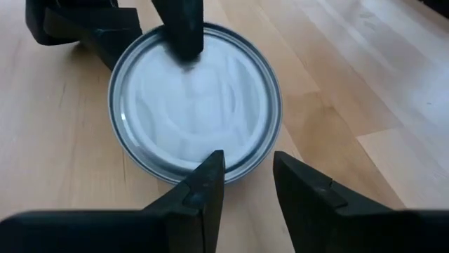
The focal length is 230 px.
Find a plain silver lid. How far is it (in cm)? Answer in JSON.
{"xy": [195, 102], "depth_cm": 12.2}
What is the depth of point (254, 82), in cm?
13.0
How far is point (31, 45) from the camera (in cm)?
17.1
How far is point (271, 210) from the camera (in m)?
0.122
